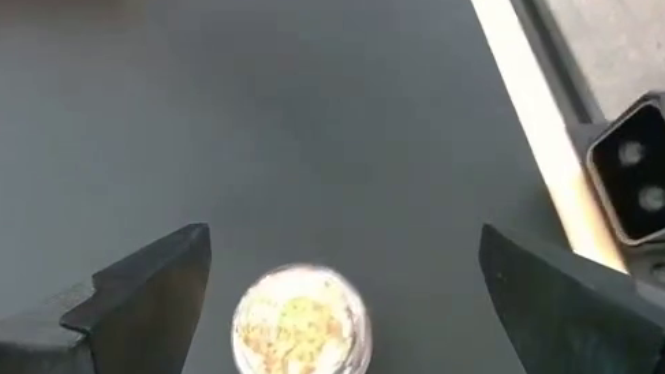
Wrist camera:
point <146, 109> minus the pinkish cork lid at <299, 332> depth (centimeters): 10.6
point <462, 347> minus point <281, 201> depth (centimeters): -2.6
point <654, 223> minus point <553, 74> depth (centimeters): -6.1
